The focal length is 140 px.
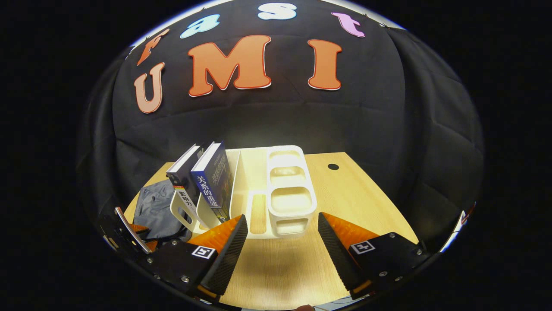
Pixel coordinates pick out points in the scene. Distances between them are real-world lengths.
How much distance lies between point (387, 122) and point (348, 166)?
370 millimetres

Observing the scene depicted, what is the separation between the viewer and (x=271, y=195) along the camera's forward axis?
11.03 inches

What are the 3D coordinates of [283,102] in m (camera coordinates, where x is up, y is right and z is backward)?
(0.252, 0.026, -0.496)

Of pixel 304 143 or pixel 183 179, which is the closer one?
pixel 183 179

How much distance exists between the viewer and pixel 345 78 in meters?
0.42

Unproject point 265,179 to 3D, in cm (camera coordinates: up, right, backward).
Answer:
(-7.8, -3.8, -45.0)

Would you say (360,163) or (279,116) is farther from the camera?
(360,163)

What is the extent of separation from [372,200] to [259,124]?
552mm

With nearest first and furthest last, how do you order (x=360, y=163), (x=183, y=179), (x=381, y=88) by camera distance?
(x=183, y=179) < (x=381, y=88) < (x=360, y=163)

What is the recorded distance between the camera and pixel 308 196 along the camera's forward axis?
267 mm

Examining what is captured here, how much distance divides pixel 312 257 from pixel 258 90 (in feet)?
2.04

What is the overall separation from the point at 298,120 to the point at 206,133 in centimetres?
41.8

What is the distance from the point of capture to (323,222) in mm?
127

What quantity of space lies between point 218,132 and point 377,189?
0.72 m

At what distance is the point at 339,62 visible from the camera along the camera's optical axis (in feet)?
1.23

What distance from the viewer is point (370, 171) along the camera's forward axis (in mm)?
719

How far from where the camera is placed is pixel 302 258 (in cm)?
24.3

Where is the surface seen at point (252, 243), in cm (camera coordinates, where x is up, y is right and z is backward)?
(-24.9, -6.3, -29.2)

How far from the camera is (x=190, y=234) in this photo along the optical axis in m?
0.30

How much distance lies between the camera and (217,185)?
278mm

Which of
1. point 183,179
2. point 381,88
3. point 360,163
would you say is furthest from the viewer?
point 360,163

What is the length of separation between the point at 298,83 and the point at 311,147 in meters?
0.34

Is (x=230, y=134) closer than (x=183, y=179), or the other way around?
(x=183, y=179)
